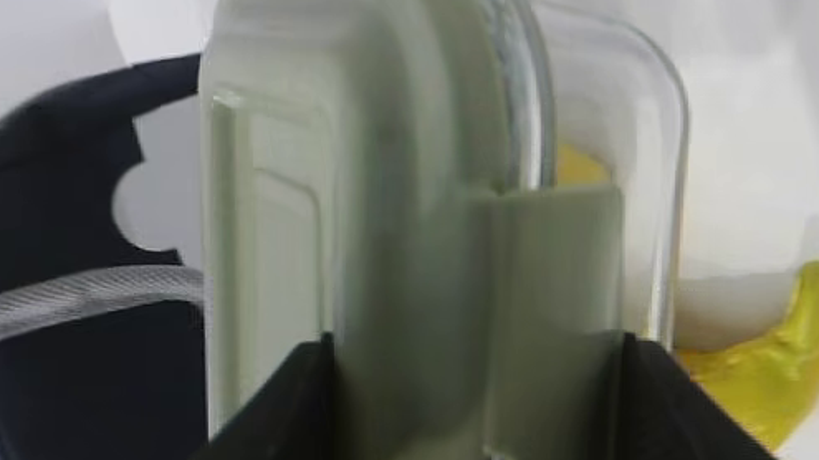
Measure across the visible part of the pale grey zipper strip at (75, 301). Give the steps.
Actual size ~ 1.7 cm
Edge pixels: (70, 276), (79, 320)
Size in pixels = sqrt((79 - 70)**2 + (320 - 276)**2) = 45 px
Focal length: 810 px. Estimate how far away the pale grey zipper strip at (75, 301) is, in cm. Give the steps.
Depth = focal length * actual size / size in pixels = 810 * 1.7 / 45 = 30.6 cm
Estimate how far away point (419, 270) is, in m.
0.10
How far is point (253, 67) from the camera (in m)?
0.13
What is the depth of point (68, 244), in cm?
32.9
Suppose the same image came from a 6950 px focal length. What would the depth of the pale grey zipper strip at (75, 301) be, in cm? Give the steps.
Depth = focal length * actual size / size in pixels = 6950 * 1.7 / 45 = 262.6 cm
